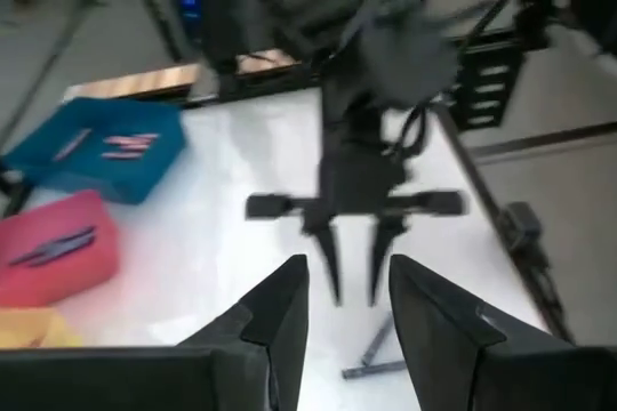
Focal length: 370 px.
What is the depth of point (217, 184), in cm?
63.5
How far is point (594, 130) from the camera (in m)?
1.86
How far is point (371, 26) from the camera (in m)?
0.26
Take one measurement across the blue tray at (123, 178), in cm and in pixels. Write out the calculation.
Actual span ≈ 26.4 cm
Opposite edges: (30, 134), (174, 158)
Span in pixels = √((174 − 30)² + (158 − 134)²) = 146 px
